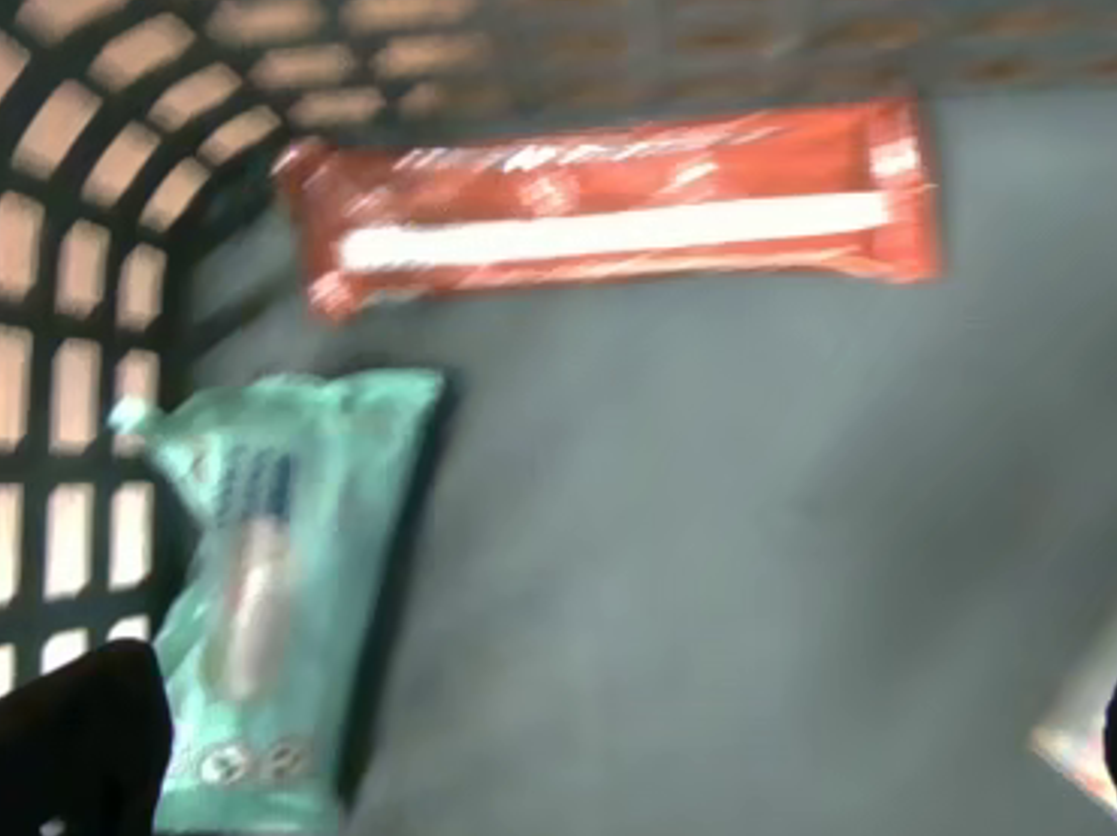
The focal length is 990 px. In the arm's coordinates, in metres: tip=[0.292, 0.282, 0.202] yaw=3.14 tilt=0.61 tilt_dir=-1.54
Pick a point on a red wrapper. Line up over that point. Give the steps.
Red wrapper: pixel (786, 188)
Going straight down, the gripper lands at: (648, 572)
Gap right in the image ≈ 0.038 m
Gap up in the image ≈ 0.105 m
Image right, in the arm's axes = (cos(yaw), sin(yaw)) = (cos(3.14), sin(3.14)) = (-1.000, 0.002)
Image up, in the arm's axes = (-sin(yaw), cos(yaw)) = (-0.002, -1.000)
Move = gap right × image right + gap up × image up = 0.038 × (-1.000, 0.002) + 0.105 × (-0.002, -1.000) = (-0.038, -0.105) m
Target = tip + move = (0.292, 0.282) + (-0.038, -0.105) = (0.254, 0.177) m
Length of the move = √((-0.038)² + (-0.105)²) = 0.112 m
Lined up already (within 0.02 m)? 0.112 ≥ 0.02, so no
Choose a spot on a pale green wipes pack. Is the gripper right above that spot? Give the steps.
Pale green wipes pack: pixel (288, 451)
Going straight down, the gripper lands at: (648, 572)
Gap right in the image ≈ -0.091 m
Gap up in the image ≈ 0.031 m
Image right, in the arm's axes = (cos(yaw), sin(yaw)) = (cos(3.14), sin(3.14)) = (-1.000, 0.002)
Image up, in the arm's axes = (-sin(yaw), cos(yaw)) = (-0.002, -1.000)
Move = gap right × image right + gap up × image up = -0.091 × (-1.000, 0.002) + 0.031 × (-0.002, -1.000) = (0.091, -0.031) m
Target = tip + move = (0.292, 0.282) + (0.091, -0.031) = (0.383, 0.251) m
Length of the move = √(0.091² + (-0.031)²) = 0.096 m
Lined up (within 0.02 m)? 0.096 ≥ 0.02, so no
